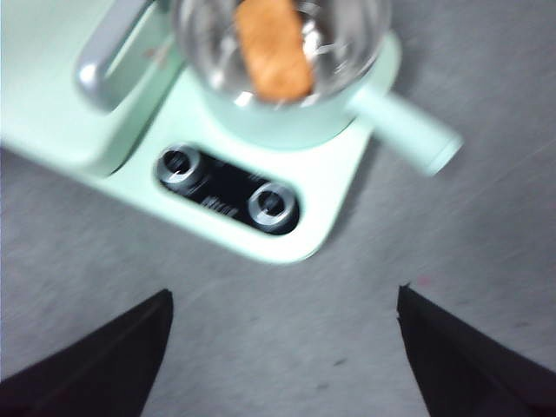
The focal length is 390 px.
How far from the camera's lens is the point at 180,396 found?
34.3 cm

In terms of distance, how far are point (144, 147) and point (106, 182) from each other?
0.147 ft

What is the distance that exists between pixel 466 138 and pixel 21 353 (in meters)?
0.47

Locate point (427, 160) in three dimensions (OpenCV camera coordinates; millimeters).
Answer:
(100, -33, 274)

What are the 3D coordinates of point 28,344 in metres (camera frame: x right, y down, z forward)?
(-0.234, 0.125, 0.357)

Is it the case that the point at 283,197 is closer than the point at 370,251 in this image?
Yes

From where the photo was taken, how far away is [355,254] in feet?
1.23

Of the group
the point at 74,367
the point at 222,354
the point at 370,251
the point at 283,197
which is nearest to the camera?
the point at 74,367

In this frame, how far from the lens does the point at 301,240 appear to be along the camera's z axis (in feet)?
1.06

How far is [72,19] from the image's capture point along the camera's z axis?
0.35 metres

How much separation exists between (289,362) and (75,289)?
0.694 ft

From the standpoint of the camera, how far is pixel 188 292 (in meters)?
0.37

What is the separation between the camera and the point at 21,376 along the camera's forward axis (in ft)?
0.25

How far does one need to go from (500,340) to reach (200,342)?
10.60 inches

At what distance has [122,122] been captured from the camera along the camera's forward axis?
324 mm

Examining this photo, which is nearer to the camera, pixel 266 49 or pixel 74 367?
pixel 74 367

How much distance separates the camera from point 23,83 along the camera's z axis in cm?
33.0

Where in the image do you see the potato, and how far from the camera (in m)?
(274, 46), 0.279 m
